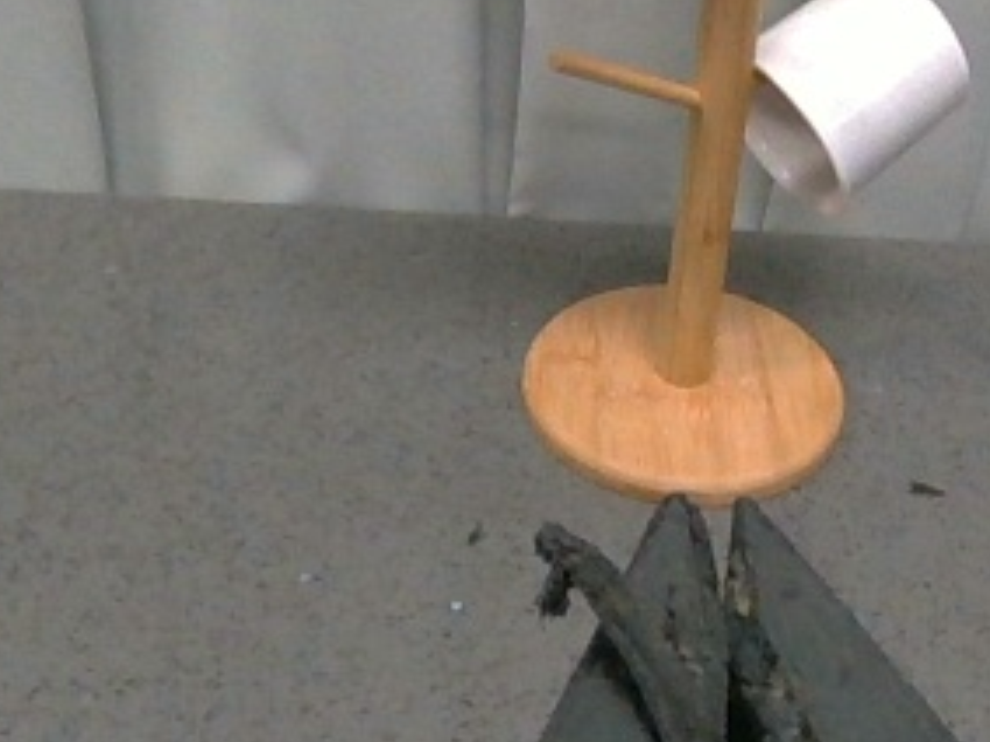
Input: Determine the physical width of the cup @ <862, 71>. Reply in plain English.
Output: A grasp on the cup @ <862, 71> requires a jaw opening of about 6.3 centimeters.
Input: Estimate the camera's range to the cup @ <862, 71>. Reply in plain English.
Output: The range from the camera to the cup @ <862, 71> is 48.8 centimeters.
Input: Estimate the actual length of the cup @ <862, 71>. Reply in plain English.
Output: Measured along its longest side, the cup @ <862, 71> is about 9.1 centimeters.
